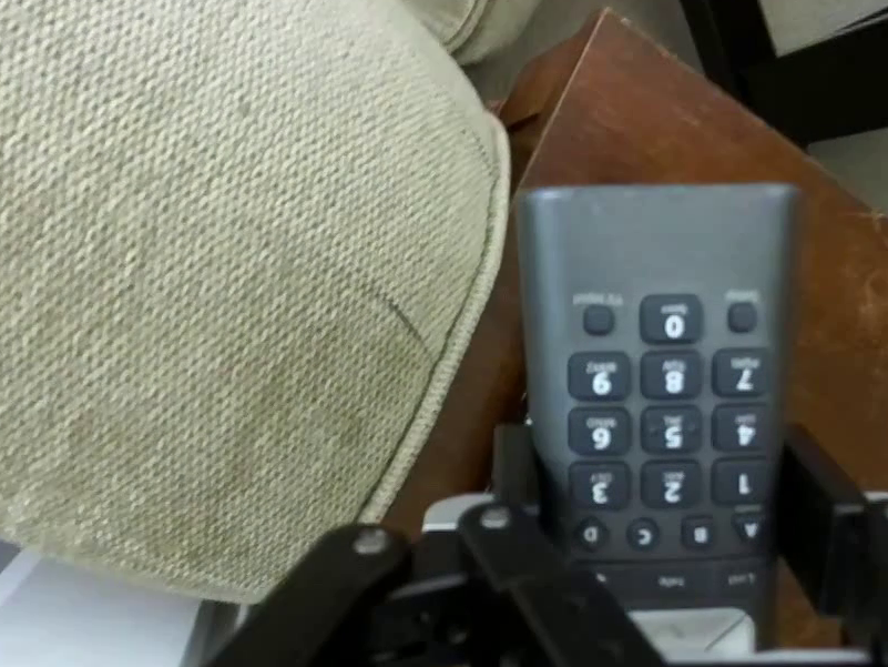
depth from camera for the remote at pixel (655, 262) 5.6 in.
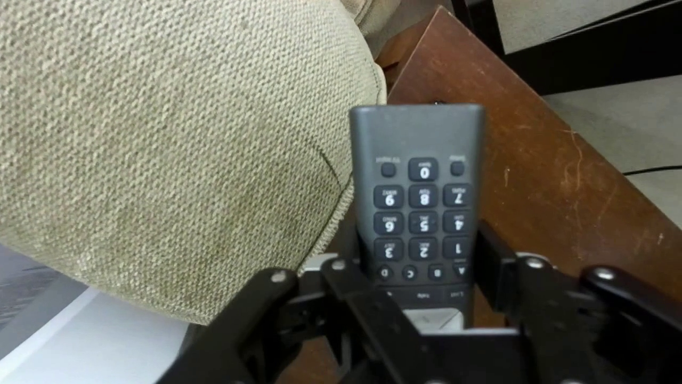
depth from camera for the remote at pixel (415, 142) 5.4 in.
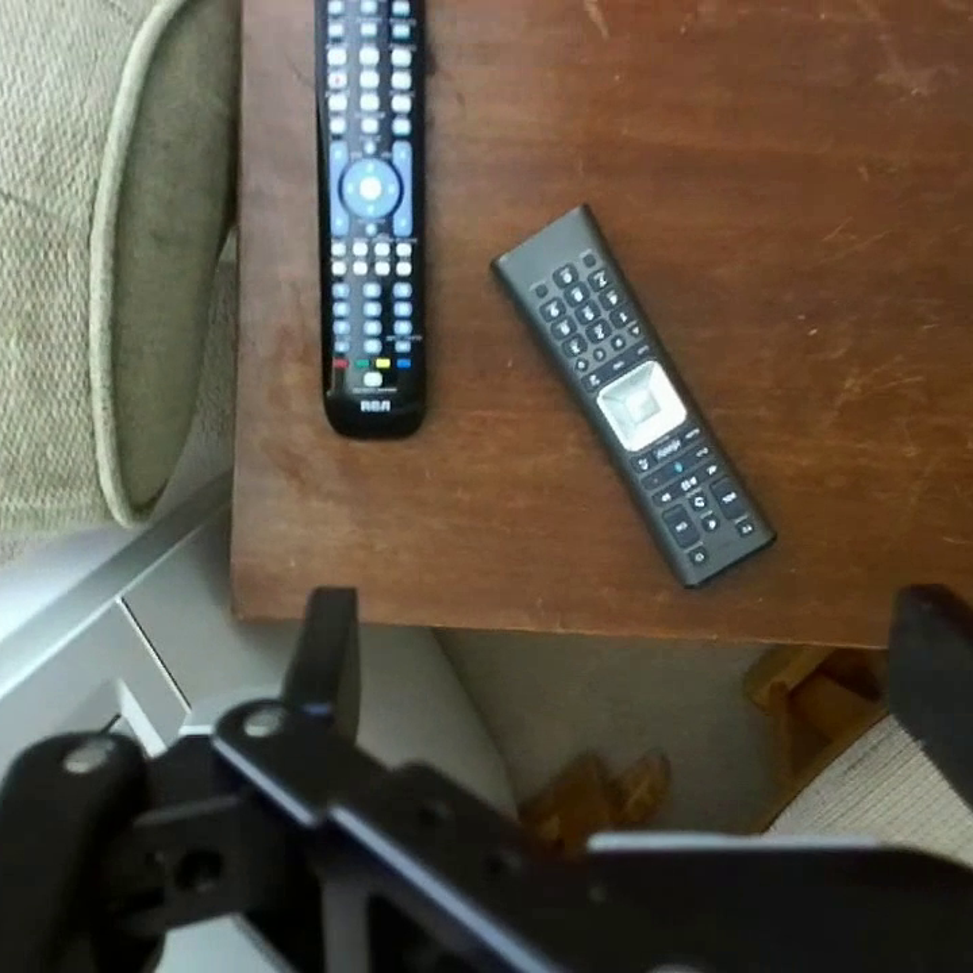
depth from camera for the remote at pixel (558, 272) 17.8 in.
